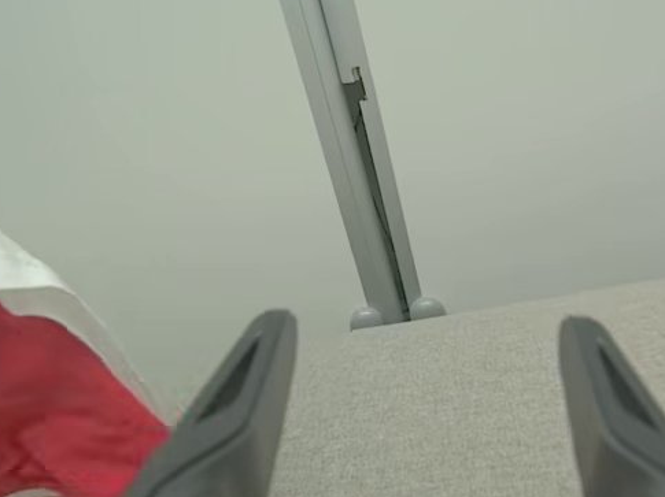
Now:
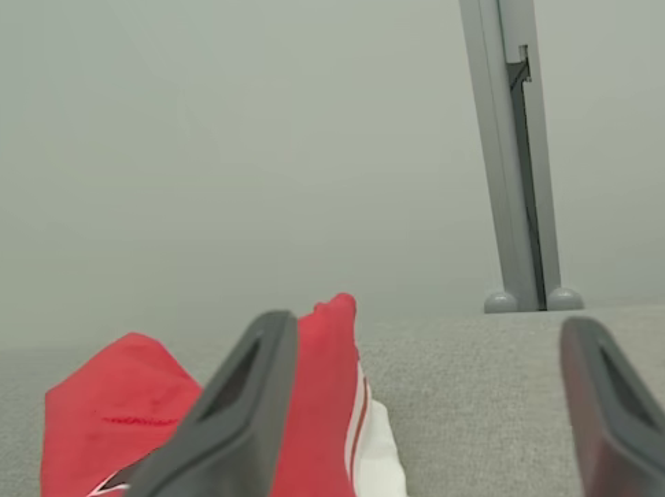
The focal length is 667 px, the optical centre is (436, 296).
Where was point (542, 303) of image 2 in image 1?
[405, 313]
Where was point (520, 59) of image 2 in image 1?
[354, 80]
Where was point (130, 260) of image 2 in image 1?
out of view
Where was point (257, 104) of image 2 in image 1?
[89, 140]
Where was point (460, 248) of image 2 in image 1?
[317, 269]
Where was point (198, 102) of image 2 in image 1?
[25, 141]
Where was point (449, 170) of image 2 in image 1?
[296, 192]
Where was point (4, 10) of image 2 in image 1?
out of view
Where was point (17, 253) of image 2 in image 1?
out of view
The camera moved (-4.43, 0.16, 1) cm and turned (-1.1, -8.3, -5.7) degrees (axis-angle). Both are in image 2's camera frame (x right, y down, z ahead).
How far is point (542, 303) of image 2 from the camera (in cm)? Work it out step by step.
Same point in image 1: (405, 313)
Lens distortion: small
With the camera's turn undone = (405, 313) rotated by (1.1, 8.3, 5.7) degrees = (501, 302)
Disparity in x = 501 − 542 = -41 px
Pixels from centre = 501 − 436 = 65 px
Depth = (focal length × move right − pixels from centre × move ahead) ÷ disparity = (667 × (-4.43) − 65 × 1) ÷ (-41) = (-2954.81 − 65) ÷ (-41) = -3019.81 ÷ (-41) = 73.7 cm
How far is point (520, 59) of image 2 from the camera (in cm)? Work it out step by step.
Same point in image 1: (354, 80)
Lens distortion: small
With the camera's turn undone = (354, 80) rotated by (1.1, 8.3, 5.7) degrees = (473, 65)
Disparity in x = 473 − 520 = -47 px
Pixels from centre = 473 − 436 = 37 px
Depth = (focal length × move right − pixels from centre × move ahead) ÷ disparity = (667 × (-4.43) − 37 × 1) ÷ (-47) = (-2954.81 − 37) ÷ (-47) = -2991.81 ÷ (-47) = 63.7 cm
